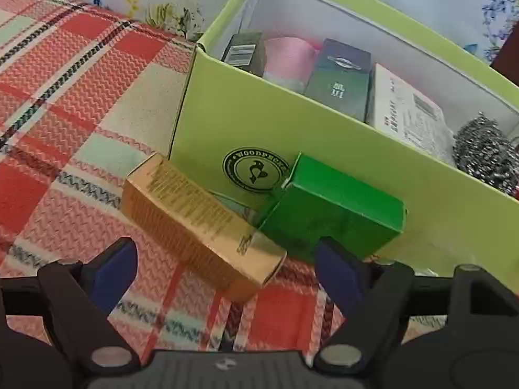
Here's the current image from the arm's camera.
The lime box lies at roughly 17.6 centimeters from the camera.
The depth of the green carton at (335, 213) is 17.0 centimeters.
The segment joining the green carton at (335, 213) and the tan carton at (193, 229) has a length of 6.4 centimeters.
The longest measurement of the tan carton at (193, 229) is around 8.0 centimeters.
